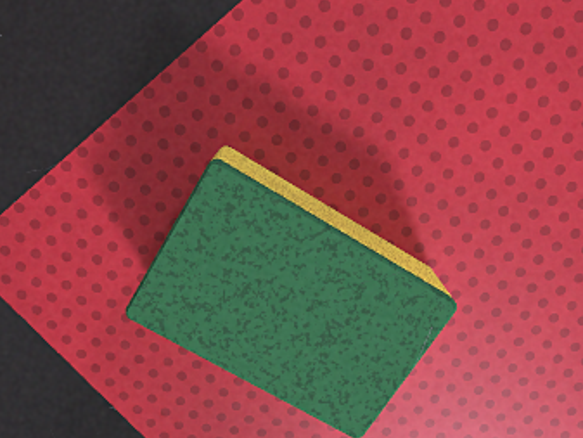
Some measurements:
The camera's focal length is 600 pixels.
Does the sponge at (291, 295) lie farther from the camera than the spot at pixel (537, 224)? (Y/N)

N

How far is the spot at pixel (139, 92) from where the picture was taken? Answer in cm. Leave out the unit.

23

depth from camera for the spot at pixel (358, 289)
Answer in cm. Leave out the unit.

20

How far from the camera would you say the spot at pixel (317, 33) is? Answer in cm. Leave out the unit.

22

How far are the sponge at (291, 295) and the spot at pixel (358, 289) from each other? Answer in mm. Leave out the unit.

23

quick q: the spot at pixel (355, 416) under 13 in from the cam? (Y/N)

Y

